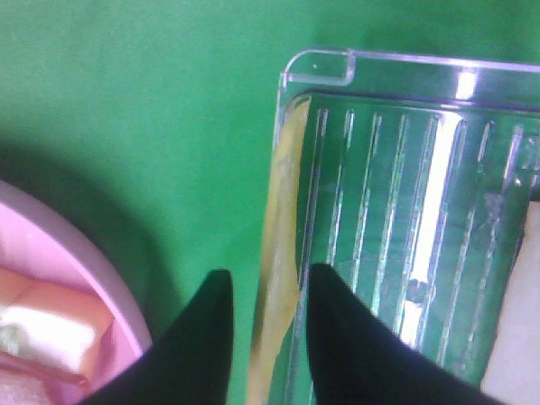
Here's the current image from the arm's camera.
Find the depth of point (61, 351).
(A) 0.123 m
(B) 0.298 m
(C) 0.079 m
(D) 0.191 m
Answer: (D) 0.191 m
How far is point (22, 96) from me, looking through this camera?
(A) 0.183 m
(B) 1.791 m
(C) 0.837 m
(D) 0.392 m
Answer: (A) 0.183 m
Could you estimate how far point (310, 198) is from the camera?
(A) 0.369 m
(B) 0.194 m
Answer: (B) 0.194 m
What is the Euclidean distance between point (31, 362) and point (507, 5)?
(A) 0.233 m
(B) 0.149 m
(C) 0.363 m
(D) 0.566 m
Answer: (A) 0.233 m
